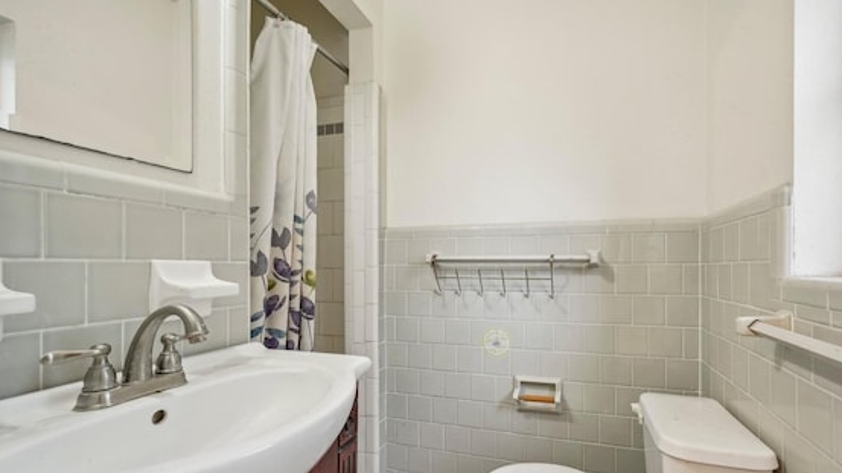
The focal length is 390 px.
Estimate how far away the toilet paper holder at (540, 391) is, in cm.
148.9
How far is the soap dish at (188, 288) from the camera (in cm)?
79.2
